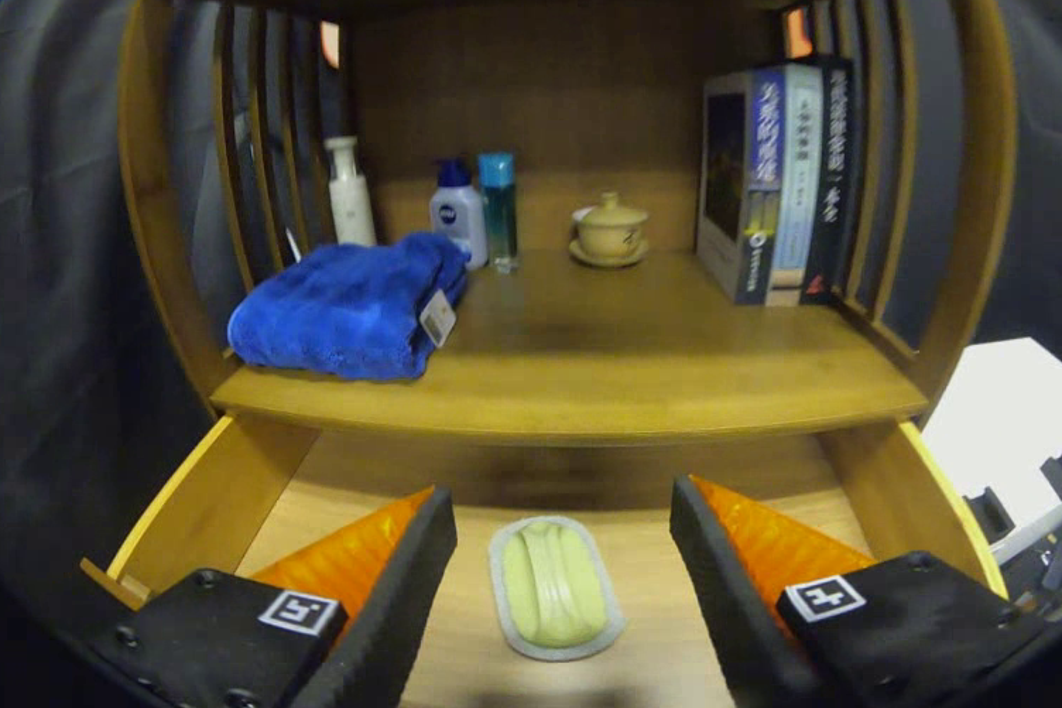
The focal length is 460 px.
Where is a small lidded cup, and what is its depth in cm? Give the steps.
Pixel: (609, 228)
Opposite edges: (571, 231), (643, 231)
Size in the image = 643 − 571 = 72 px
True size ≈ 8.1 cm
Distance = focal length × true size / size in the image = 460 × 8.1 / 72 = 51.8 cm
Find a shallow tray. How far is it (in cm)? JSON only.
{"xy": [554, 587], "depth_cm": 25.8}
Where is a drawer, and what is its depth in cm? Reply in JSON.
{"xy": [208, 509], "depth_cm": 23.7}
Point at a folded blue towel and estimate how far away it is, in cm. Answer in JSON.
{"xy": [348, 310], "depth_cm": 30.9}
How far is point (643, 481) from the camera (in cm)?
36.5
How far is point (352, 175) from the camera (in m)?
0.470
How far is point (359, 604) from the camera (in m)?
0.072
